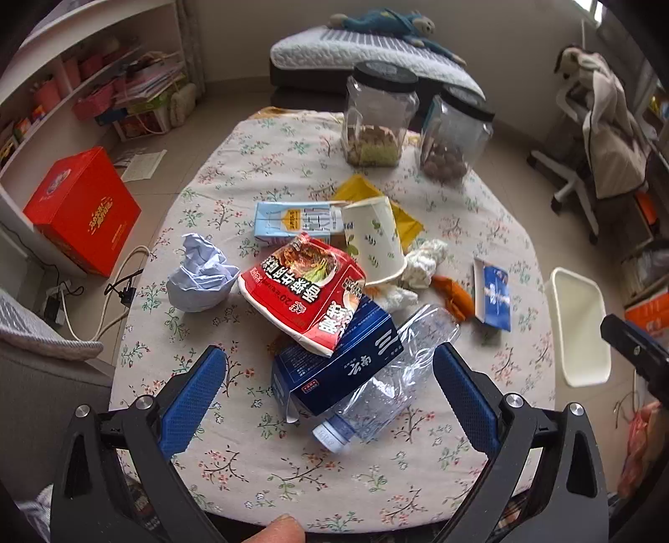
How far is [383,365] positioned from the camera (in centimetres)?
21.6

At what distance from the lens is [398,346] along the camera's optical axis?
21.8cm

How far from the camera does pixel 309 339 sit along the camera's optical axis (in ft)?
0.64

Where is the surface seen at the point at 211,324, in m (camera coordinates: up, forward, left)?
(-0.054, 0.268, 0.134)

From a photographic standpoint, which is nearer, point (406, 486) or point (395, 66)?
point (406, 486)

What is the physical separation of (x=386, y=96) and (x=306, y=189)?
17.7 centimetres

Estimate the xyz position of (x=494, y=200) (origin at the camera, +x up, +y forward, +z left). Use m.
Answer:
(0.151, 0.421, -0.327)

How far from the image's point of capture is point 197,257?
0.804 feet

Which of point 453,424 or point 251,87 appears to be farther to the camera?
point 251,87

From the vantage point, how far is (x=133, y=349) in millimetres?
241

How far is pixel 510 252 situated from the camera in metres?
0.34

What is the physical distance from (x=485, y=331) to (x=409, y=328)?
0.419ft

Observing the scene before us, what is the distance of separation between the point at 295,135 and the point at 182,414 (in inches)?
18.14

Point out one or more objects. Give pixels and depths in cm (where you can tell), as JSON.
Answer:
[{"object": "paper cup", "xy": [373, 238], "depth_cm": 24.6}, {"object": "light blue carton", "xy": [293, 219], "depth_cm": 29.9}, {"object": "floral tablecloth", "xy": [267, 468], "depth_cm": 20.4}, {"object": "red noodle packet", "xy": [310, 289], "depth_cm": 21.2}, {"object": "red box", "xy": [84, 209]}, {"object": "dark blue box", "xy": [334, 372], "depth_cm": 19.9}]

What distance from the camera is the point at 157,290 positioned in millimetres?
278

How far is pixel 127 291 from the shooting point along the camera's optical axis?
0.43m

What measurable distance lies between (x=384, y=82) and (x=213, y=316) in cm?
35.9

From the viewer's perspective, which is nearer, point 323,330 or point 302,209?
point 323,330
